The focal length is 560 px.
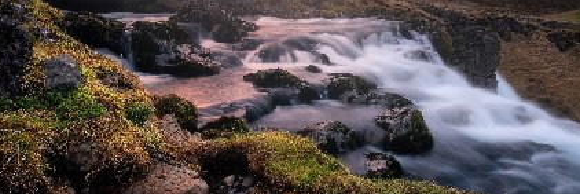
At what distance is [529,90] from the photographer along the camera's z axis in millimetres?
41603

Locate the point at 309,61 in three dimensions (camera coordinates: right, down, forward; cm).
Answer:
(127, -227, 3527)

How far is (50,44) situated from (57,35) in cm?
146

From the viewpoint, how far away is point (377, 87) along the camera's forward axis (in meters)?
31.9

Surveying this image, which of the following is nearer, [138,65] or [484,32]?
[138,65]

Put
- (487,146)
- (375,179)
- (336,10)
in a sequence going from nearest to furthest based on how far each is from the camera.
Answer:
(375,179), (487,146), (336,10)

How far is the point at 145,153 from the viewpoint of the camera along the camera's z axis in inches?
487

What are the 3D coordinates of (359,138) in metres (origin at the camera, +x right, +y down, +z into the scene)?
(2.55, 1.51, 20.35)

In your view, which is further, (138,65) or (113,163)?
(138,65)

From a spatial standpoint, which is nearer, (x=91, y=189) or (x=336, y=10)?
(x=91, y=189)

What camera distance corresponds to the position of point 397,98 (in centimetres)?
2547

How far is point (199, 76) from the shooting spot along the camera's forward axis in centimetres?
2838

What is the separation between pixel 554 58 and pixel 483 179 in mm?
35020

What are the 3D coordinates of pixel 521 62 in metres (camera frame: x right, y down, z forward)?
(21.20, -3.14, 50.03)

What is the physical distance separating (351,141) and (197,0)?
101 ft

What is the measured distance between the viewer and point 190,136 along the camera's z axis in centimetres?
1561

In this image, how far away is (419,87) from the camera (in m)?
35.6

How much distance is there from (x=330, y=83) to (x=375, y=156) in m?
10.0

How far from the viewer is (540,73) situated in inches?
1803

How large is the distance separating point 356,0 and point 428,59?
27.8m

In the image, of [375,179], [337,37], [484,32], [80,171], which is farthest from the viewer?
[484,32]

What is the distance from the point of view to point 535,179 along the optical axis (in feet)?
73.5

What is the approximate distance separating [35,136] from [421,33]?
42.8 metres
